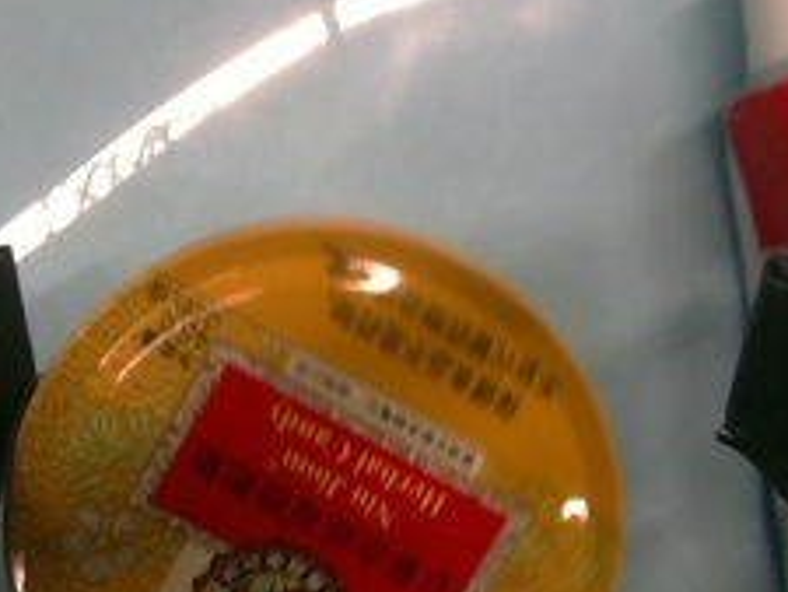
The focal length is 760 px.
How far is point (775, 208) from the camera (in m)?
0.098
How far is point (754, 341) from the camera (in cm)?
8.1
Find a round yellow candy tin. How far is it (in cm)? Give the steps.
Pixel: (313, 488)
Opposite edges: (8, 495), (618, 495)
Size in the image = 618 - 8 = 610 px
True size ≈ 6.4 cm
Distance from the camera = focal length · true size / size in the image = 760 · 6.4 / 610 = 8.0 cm
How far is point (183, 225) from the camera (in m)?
0.107
